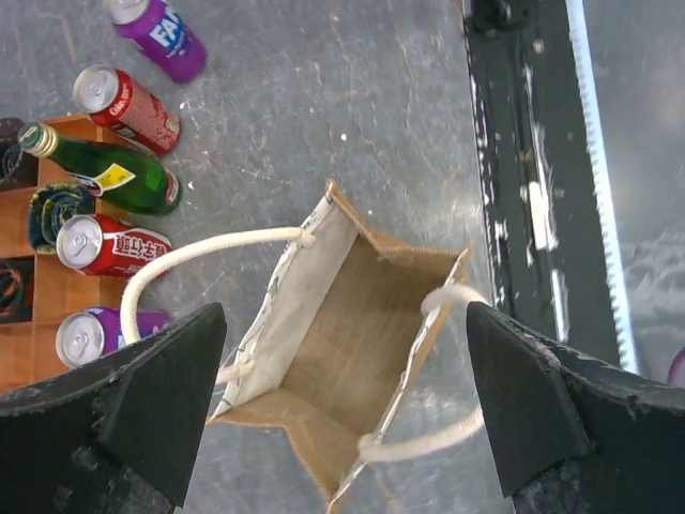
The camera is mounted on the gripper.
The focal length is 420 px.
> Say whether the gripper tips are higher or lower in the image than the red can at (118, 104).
The gripper tips are lower in the image.
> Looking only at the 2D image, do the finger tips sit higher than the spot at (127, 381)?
Yes.
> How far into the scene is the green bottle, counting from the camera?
It's roughly 424 millimeters from the lens.
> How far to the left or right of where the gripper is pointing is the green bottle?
It comes to 230 millimeters to the left.
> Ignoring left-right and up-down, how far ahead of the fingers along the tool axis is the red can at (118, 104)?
Roughly 322 millimeters ahead of the tips.
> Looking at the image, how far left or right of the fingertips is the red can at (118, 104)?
Roughly 238 millimeters to the left.
